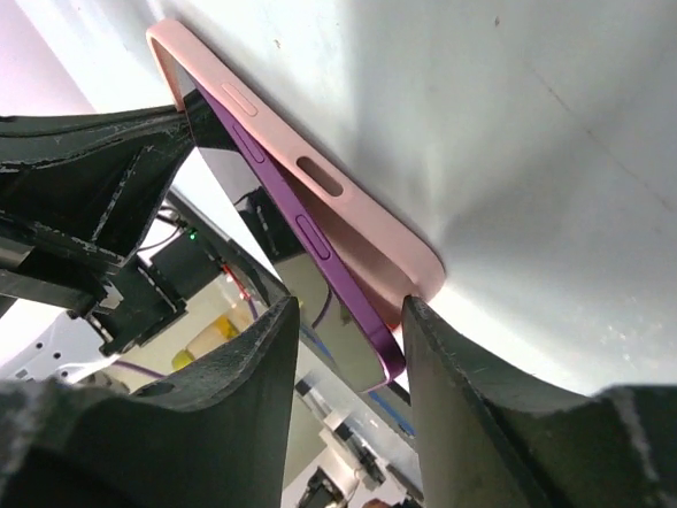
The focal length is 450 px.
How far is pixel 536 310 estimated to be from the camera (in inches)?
4.71

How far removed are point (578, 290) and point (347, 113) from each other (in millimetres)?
77

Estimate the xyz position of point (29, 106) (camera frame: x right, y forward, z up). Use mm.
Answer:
(-401, 591, 192)

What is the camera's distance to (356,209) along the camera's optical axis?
146 mm

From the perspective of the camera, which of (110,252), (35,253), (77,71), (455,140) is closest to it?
(455,140)

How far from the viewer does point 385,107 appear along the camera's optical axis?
0.371 ft

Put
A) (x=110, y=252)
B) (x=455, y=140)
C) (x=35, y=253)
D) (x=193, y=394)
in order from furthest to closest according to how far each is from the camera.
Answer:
1. (x=110, y=252)
2. (x=35, y=253)
3. (x=455, y=140)
4. (x=193, y=394)

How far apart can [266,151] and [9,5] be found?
568 millimetres

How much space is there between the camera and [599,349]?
0.357ft

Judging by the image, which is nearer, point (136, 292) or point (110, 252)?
point (110, 252)

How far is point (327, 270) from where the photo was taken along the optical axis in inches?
5.51

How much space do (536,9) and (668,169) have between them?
0.032 meters

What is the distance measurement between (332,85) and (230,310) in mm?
939

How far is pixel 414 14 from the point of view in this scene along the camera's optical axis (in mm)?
86

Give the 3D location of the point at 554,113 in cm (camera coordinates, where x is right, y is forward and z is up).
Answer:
(3.7, 7.6, 2.4)

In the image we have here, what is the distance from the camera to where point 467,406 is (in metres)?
0.062

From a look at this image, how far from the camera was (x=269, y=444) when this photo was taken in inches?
3.65

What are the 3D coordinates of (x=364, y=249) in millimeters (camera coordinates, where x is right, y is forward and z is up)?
(9, 146, 1)

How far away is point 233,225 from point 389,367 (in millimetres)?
284

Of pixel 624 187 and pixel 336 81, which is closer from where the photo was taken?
pixel 624 187

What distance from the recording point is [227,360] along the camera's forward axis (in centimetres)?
9.1

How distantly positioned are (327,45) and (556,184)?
0.221 feet

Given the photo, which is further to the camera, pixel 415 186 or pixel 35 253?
pixel 35 253
